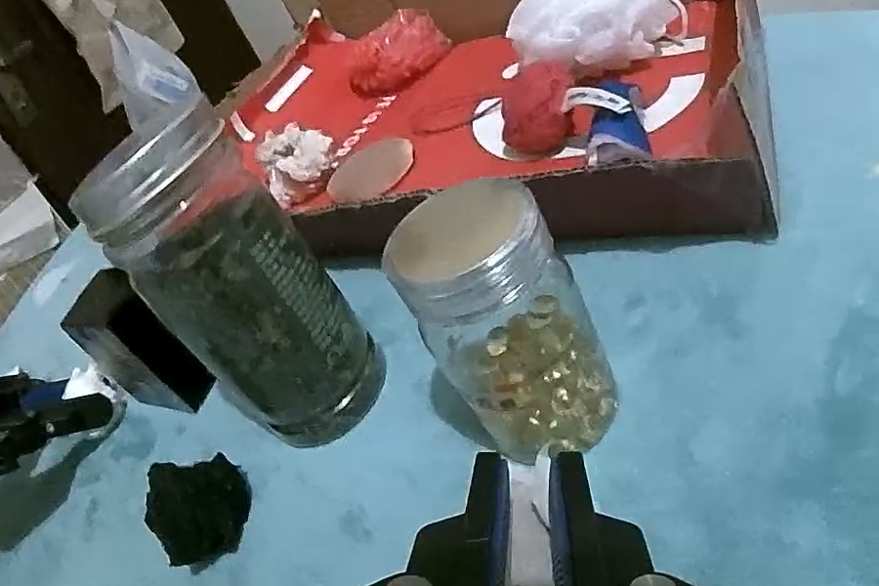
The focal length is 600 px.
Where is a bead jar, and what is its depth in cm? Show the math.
Pixel: (519, 331)
Endpoints: (435, 360), (578, 287)
Apparent size = sqrt((578 - 435)^2 + (360 - 287)^2) = 161 px
True size: about 4.1 cm
Depth = focal length * true size / apparent size = 600 * 4.1 / 161 = 15.3 cm
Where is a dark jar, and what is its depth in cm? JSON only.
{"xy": [245, 302], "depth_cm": 17.6}
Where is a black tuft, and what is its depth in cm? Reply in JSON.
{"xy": [198, 507], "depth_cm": 18.7}
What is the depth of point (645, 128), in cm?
28.2
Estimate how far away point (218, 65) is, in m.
1.50
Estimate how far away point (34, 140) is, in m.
1.00
